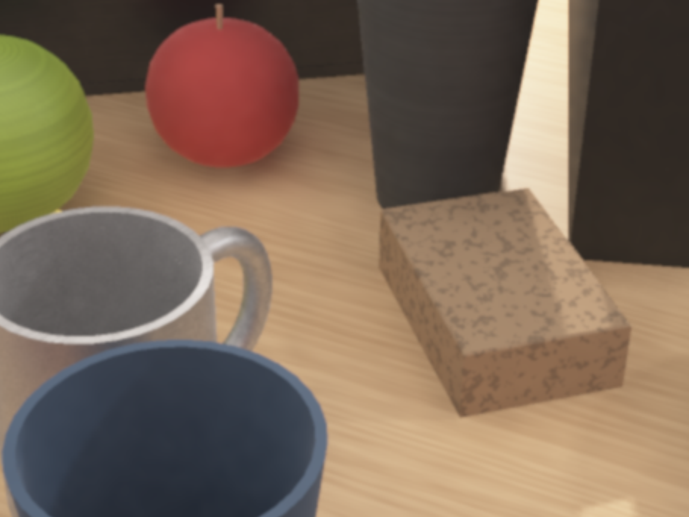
range delta pixel (55, 2) minus pixel (444, 103) - 9 centimeters
the box @ (501, 302) z-depth - 51 centimeters
the cup @ (444, 53)/pixel (197, 505) closer to camera - pixel (197, 505)
camera-to-pixel (8, 470) distance - 34 centimeters
pixel (297, 514) camera distance - 34 centimeters
pixel (638, 357) camera distance - 54 centimeters
measured depth of pixel (103, 416) - 38 centimeters
direct distance the cup @ (444, 53)–the box @ (501, 302) - 10 centimeters
